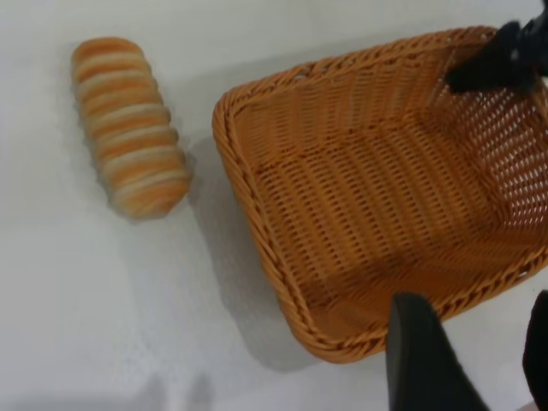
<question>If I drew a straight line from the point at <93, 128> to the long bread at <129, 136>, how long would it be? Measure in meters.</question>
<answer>roughly 0.030 m</answer>
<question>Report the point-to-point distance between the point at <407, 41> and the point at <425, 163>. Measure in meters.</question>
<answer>roughly 0.122 m</answer>
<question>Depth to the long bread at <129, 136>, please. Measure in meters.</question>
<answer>roughly 0.380 m</answer>
